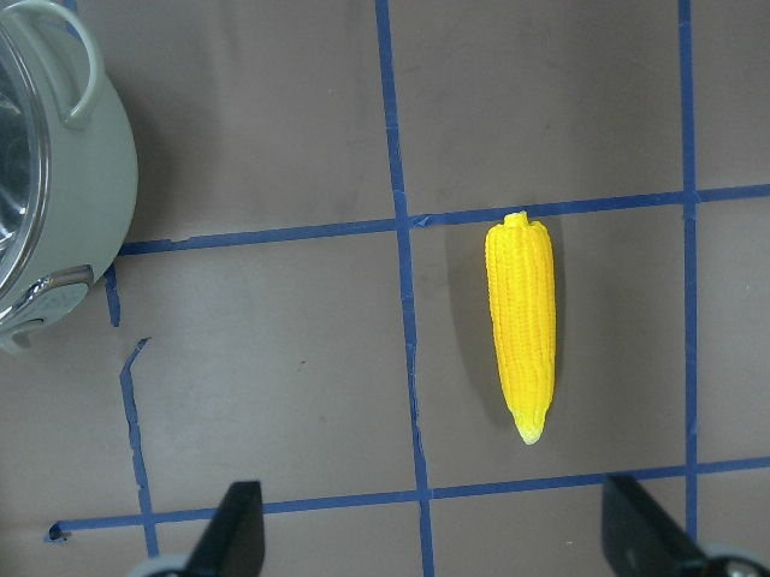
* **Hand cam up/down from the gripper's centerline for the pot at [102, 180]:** up
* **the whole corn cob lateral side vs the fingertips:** right
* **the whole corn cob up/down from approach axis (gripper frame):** up: 3 millimetres
